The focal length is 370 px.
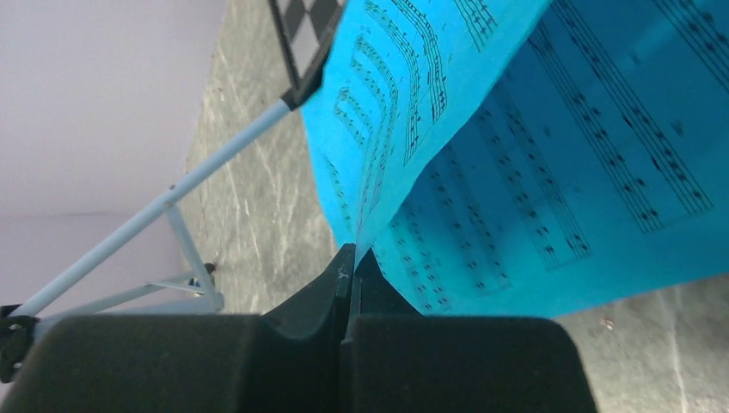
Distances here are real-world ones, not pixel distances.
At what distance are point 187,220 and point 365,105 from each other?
27.67 inches

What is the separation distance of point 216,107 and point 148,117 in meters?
0.179

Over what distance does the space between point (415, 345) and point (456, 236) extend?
0.176 meters

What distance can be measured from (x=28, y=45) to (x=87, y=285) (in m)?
0.523

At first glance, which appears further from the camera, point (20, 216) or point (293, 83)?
point (20, 216)

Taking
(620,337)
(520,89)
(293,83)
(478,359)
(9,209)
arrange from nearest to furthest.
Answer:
(478,359), (620,337), (520,89), (293,83), (9,209)

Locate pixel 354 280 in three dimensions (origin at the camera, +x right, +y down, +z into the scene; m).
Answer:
(-0.005, 0.021, 0.102)

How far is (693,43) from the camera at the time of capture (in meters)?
0.120

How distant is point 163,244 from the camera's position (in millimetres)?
936

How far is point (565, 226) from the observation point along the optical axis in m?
0.156

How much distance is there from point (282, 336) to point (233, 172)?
1.744 feet

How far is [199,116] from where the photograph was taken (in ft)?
2.277

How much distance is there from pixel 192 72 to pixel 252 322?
27.28 inches

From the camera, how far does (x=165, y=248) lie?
93.5cm

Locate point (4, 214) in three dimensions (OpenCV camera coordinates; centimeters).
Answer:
(-79.2, 2.1, 79.8)

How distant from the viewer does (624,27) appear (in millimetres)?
134

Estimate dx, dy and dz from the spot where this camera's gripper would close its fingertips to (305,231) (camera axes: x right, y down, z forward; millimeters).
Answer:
(-56, 6, 204)

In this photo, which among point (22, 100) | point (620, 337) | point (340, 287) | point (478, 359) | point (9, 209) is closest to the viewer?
point (478, 359)

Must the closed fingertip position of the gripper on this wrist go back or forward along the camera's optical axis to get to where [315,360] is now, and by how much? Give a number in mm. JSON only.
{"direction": "back", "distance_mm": 103}

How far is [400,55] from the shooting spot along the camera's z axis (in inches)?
8.32

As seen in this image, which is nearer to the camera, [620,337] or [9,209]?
[620,337]

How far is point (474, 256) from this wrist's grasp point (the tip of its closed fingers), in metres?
0.074

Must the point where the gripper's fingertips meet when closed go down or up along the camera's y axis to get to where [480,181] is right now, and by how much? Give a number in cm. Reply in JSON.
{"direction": "up", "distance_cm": 3.0}

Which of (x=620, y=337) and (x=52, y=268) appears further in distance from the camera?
(x=52, y=268)

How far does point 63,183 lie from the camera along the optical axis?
76.8cm

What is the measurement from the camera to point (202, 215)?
0.699 m

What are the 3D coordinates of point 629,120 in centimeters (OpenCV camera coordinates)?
(9.4, -3.1, 13.5)
